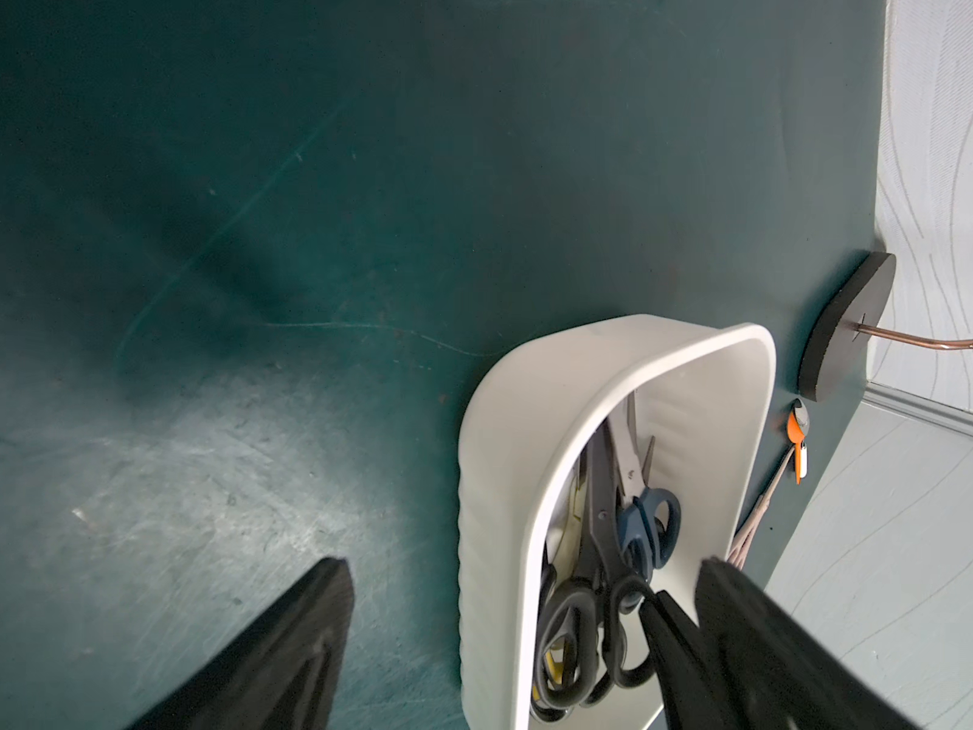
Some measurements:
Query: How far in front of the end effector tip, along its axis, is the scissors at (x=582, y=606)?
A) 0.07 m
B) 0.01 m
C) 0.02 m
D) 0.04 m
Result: A
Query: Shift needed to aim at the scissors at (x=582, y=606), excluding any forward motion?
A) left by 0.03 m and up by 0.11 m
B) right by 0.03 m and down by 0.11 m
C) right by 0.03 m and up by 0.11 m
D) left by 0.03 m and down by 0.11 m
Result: B
